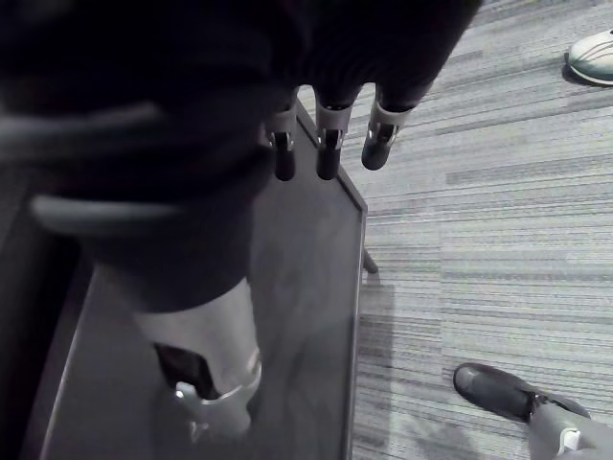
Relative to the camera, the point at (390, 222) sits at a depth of 72.4 cm.
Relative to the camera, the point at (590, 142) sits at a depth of 57.7 cm.
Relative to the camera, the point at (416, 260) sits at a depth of 66.6 cm.
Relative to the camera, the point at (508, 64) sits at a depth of 70.1 cm.
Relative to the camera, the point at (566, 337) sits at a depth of 50.5 cm.
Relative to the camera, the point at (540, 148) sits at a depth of 61.7 cm.
